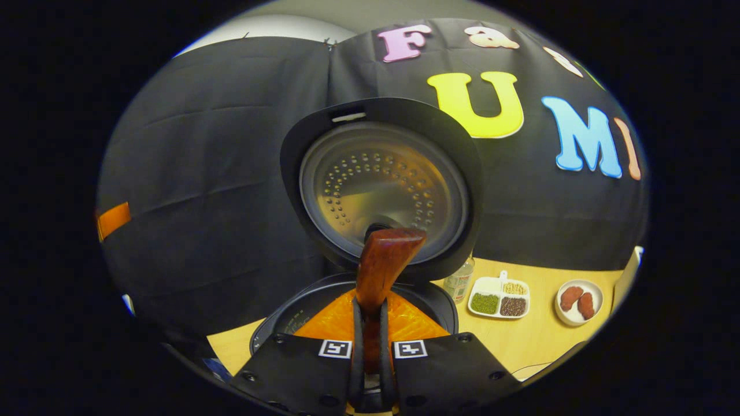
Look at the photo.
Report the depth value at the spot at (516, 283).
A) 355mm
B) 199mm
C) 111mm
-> A
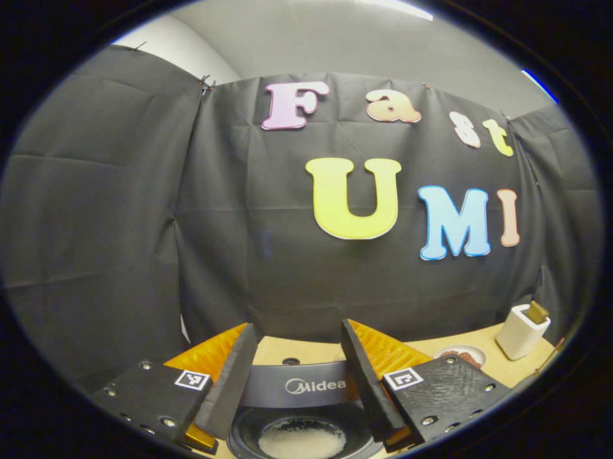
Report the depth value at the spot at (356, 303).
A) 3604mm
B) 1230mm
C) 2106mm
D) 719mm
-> D
